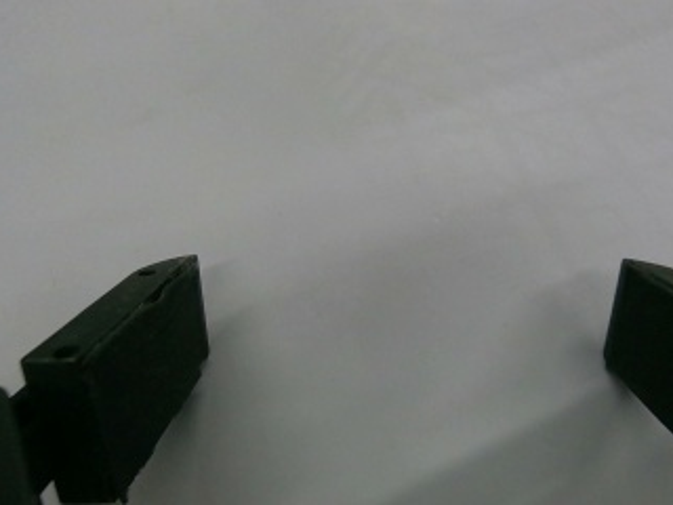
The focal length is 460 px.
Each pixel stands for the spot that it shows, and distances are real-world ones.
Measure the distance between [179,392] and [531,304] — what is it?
0.08 meters

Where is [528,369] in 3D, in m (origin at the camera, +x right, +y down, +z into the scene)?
(0.043, 0.026, 0.100)

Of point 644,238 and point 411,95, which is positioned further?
point 411,95

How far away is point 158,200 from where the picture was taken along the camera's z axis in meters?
0.13

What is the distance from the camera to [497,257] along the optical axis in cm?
11.3

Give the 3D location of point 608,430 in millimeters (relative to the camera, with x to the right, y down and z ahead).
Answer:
(58, 38, 93)

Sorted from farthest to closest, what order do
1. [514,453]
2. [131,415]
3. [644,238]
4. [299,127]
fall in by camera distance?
[299,127]
[644,238]
[514,453]
[131,415]

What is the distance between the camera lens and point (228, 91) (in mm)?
145

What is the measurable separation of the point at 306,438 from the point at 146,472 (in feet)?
0.11

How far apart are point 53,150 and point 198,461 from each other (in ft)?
0.33

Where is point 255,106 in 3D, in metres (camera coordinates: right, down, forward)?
(-0.025, -0.045, 0.141)

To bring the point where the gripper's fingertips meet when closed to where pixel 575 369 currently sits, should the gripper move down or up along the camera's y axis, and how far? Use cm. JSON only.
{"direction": "down", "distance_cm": 1.9}

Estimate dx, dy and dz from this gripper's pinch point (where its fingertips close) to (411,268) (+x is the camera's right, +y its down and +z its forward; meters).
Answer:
(0.003, -0.004, 0.000)

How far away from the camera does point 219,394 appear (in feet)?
0.34

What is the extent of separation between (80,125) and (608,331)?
154 mm

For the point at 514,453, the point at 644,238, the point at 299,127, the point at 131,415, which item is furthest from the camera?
the point at 299,127

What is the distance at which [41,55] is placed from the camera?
0.515 feet

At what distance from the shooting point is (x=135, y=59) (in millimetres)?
153

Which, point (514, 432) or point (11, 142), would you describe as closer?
point (514, 432)

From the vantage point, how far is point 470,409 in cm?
9.7

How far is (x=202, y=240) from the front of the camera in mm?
120

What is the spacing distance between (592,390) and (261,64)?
13.3 centimetres

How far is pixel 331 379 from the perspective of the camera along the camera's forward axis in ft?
0.34

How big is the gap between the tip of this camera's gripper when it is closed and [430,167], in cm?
3.6

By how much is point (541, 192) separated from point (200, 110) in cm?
10.3

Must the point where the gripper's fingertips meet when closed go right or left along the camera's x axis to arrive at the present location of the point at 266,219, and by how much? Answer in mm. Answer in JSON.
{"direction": "left", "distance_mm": 34}

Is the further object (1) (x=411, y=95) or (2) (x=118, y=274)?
(1) (x=411, y=95)
